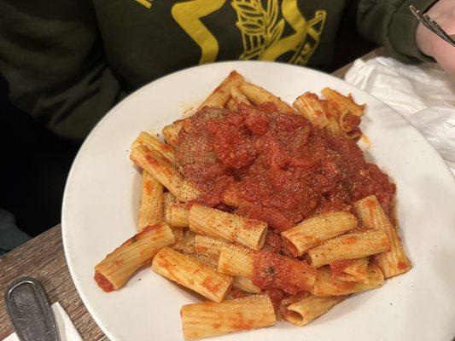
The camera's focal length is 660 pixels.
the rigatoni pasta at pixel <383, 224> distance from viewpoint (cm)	36.6
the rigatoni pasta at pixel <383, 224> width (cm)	1.8
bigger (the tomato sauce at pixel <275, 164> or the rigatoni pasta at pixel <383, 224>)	tomato sauce
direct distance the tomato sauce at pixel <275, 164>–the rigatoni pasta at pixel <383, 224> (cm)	6.8
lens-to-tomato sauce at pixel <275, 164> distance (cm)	36.6
